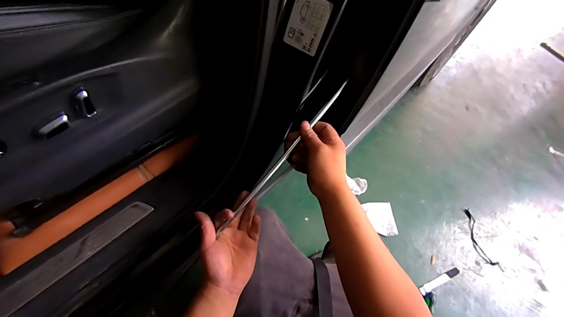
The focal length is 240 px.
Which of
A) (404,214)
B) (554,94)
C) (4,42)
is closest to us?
(4,42)

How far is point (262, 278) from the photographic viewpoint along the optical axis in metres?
0.52

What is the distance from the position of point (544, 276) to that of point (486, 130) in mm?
810

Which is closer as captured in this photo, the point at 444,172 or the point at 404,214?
the point at 404,214

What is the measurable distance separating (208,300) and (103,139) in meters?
0.32

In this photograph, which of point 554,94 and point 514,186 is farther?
point 554,94

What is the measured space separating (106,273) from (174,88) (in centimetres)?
36.7

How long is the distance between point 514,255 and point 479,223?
0.534 feet

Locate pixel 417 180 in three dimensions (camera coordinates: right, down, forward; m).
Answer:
(0.641, 0.104, 1.148)

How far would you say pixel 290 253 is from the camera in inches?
22.93

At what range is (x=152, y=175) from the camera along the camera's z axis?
0.54 m

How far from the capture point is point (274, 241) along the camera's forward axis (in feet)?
1.94

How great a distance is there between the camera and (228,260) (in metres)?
0.41

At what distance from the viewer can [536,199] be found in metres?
1.22

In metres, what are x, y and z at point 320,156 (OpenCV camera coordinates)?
(0.064, -0.004, 0.400)

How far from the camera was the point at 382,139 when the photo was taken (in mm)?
1315

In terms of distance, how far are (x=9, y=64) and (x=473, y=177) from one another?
64.20 inches

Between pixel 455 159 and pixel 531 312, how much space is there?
0.67 meters

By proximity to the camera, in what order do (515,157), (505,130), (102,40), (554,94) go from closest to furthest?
(102,40) → (515,157) → (505,130) → (554,94)

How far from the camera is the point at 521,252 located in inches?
40.96

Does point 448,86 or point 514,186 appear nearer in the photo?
point 514,186

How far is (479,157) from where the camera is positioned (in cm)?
131.2

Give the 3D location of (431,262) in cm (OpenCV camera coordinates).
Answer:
(60.4, 42.0, 98.3)
